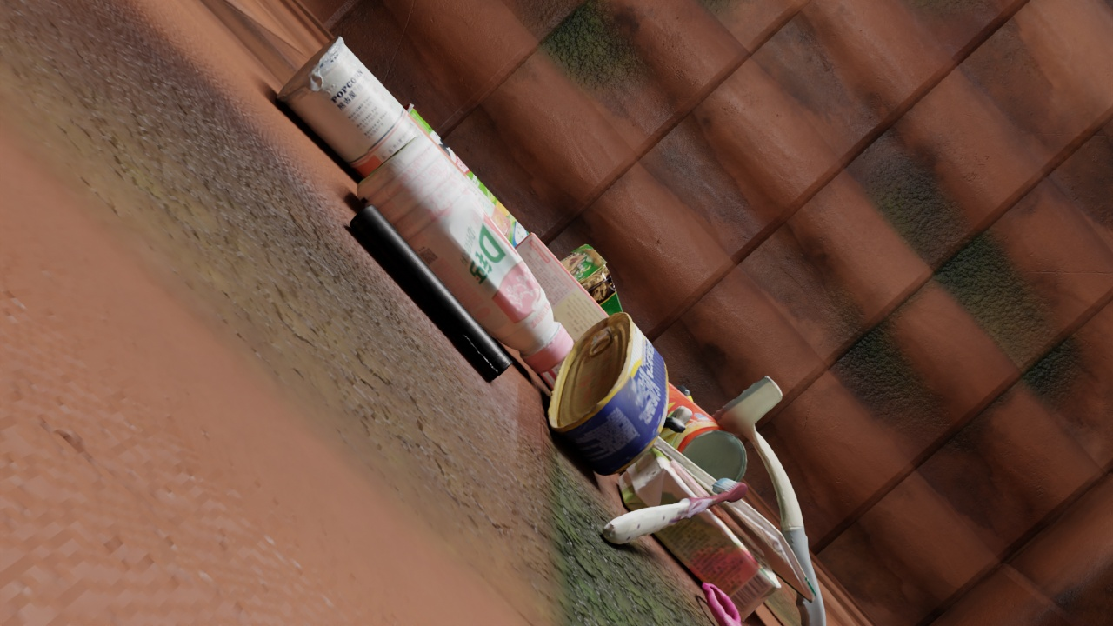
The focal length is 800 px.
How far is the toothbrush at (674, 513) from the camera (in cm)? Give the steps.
Opposite edges: (604, 538), (744, 483)
Real size across the view: about 9.4 cm
Size in pixels = sqrt((744 - 604)^2 + (538 - 483)^2) = 150 px
Depth = focal length * real size / size in pixels = 800 * 9.4 / 150 = 50.1 cm
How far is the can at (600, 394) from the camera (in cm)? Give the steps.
Opposite edges: (563, 439), (654, 347)
Real size across the view: about 9.3 cm
Size in pixels = sqrt((654 - 563)^2 + (439 - 347)^2) = 129 px
Depth = focal length * real size / size in pixels = 800 * 9.3 / 129 = 57.7 cm
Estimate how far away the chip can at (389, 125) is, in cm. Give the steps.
Opposite edges: (318, 51), (516, 245)
Real size across the view: about 23.7 cm
Size in pixels = sqrt((516 - 318)^2 + (245 - 51)^2) = 277 px
Depth = focal length * real size / size in pixels = 800 * 23.7 / 277 = 68.4 cm
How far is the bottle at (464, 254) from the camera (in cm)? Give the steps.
Opposite edges: (386, 159), (568, 353)
Real size across the view: about 19.9 cm
Size in pixels = sqrt((568 - 386)^2 + (353 - 159)^2) = 266 px
Depth = focal length * real size / size in pixels = 800 * 19.9 / 266 = 59.8 cm
